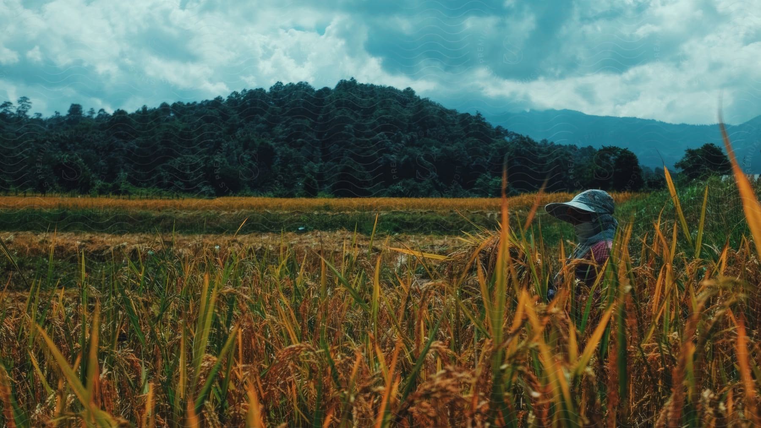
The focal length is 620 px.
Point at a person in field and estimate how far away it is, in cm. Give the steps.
Position in the image: (587, 233)
Edges: (581, 282), (593, 189)
Size in pixels = sqrt((593 - 581)**2 + (282 - 189)**2) = 94 px
Actual size ~ 44.0 cm
Depth = focal length * actual size / size in pixels = 620 * 44.0 / 94 = 290.2 cm
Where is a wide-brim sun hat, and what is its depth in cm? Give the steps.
Position in the image: (582, 205)
Edges: (544, 210), (612, 199)
Size in pixels = sqrt((612 - 544)**2 + (210 - 199)**2) = 69 px
Actual size ~ 32.7 cm
Depth = focal length * actual size / size in pixels = 620 * 32.7 / 69 = 293.8 cm
